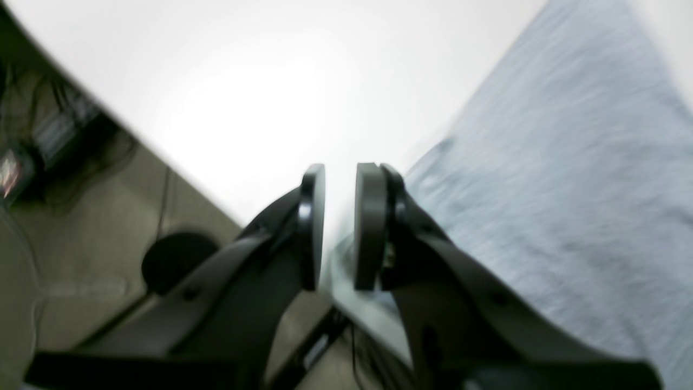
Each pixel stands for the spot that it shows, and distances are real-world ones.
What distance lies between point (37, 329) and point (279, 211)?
1141 millimetres

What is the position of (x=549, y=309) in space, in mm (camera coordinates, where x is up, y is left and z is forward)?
(-87, -155, 229)

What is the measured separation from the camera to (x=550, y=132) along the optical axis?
22.5 cm

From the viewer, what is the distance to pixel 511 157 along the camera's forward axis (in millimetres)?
222

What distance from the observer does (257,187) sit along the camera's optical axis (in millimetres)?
200

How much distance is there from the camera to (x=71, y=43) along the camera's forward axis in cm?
18.2

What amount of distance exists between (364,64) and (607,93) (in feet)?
0.639

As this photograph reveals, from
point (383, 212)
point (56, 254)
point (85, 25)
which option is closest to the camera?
point (383, 212)

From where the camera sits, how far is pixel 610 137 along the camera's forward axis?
0.231 m

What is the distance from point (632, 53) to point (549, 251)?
17.1 cm

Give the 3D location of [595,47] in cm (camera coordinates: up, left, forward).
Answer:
(11.7, -19.0, 22.6)

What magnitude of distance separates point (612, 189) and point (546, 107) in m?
0.087

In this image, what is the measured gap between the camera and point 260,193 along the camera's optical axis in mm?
200

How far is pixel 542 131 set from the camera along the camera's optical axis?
224mm

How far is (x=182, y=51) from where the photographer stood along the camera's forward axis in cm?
19.1

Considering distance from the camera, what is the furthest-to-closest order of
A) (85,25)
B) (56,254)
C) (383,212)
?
(56,254) > (85,25) > (383,212)

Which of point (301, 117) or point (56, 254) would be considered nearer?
point (301, 117)

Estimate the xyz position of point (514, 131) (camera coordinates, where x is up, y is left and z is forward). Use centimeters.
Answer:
(5.0, -12.2, 22.2)

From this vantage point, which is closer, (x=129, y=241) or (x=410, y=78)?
(x=410, y=78)

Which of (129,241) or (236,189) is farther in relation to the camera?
(129,241)

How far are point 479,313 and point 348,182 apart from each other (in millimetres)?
156

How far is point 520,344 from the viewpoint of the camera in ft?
0.163

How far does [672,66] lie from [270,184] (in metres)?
0.335
